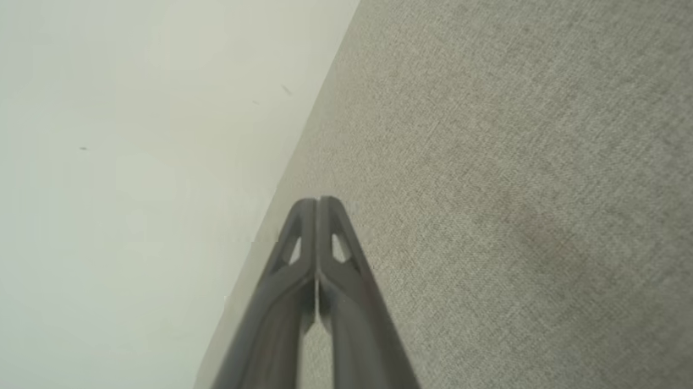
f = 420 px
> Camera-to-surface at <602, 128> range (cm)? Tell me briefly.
The surface at <602, 128> is at a depth of 15.0 centimeters.
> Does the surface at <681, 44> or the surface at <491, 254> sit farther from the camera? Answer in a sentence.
Comparing the surface at <491, 254> and the surface at <681, 44>, the more distant object is the surface at <491, 254>.
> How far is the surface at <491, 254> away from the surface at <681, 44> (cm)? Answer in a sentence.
In the real scene, the surface at <491, 254> and the surface at <681, 44> are separated by 9.6 centimeters, point to point.
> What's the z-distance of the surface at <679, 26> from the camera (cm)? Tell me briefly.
The depth of the surface at <679, 26> is 13.6 centimeters.
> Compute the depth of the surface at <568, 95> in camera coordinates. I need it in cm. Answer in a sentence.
In this image, the depth of the surface at <568, 95> is roughly 16.6 centimeters.
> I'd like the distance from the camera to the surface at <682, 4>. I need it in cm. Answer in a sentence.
Relative to the camera, the surface at <682, 4> sits at a depth of 13.7 centimeters.
